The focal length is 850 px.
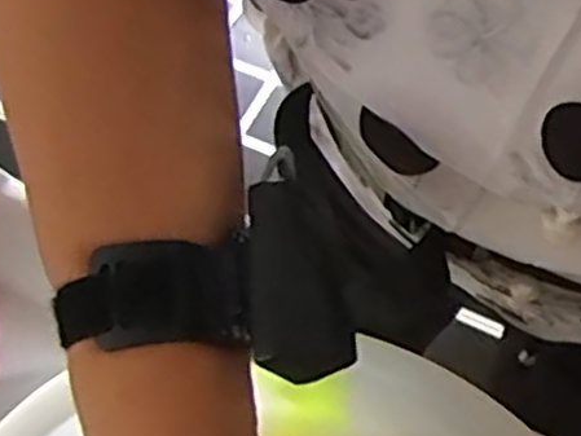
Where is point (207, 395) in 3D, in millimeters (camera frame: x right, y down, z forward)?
(-28, 61, 291)

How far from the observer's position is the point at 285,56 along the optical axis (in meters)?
0.44

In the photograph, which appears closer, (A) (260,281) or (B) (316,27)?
(B) (316,27)

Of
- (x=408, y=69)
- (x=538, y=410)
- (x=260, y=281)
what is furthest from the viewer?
(x=538, y=410)

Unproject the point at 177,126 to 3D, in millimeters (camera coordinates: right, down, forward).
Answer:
(-41, -34, 311)

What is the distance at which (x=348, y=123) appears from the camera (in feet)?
1.04

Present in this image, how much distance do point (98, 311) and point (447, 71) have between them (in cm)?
13.9

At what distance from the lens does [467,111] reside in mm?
272

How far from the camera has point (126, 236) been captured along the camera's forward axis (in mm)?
293

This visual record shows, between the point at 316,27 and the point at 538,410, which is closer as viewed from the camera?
the point at 316,27

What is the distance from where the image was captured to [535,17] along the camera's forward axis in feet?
0.76

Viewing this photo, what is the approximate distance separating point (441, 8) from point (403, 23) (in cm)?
1.5

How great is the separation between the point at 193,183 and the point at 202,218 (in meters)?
0.01

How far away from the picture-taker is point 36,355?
537 mm

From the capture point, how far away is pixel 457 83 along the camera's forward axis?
265 millimetres

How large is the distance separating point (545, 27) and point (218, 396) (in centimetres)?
15.9

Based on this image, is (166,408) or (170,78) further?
(170,78)

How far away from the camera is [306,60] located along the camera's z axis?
0.30m

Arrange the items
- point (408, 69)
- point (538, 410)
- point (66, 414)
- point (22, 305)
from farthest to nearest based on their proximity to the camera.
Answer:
point (538, 410) → point (22, 305) → point (66, 414) → point (408, 69)

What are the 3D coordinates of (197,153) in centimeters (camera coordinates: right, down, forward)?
(-3.5, -2.4, 31.4)

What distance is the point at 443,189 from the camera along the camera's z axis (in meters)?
0.31

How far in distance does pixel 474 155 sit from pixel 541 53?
0.05 metres
